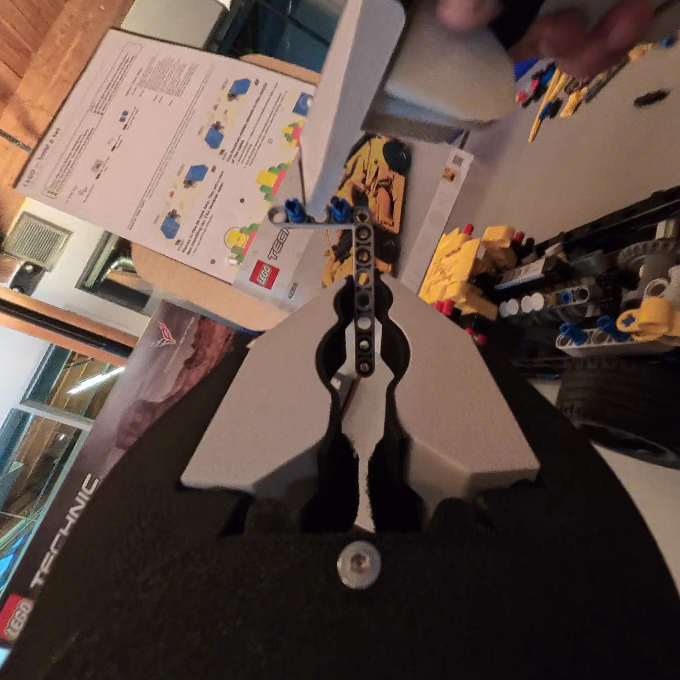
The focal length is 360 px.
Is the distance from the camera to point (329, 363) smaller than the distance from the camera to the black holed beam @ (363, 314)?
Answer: Yes
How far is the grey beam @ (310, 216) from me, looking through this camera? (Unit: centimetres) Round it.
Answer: The camera is 13 cm from the grey beam @ (310, 216).
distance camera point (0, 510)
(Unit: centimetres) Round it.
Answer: Roughly 414 cm from the viewpoint.
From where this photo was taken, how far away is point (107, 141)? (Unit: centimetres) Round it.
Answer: Its depth is about 52 cm.
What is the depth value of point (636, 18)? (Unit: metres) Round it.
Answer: Somewhere near 0.10 m.
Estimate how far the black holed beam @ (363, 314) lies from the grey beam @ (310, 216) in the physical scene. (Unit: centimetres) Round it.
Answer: It's about 4 cm.
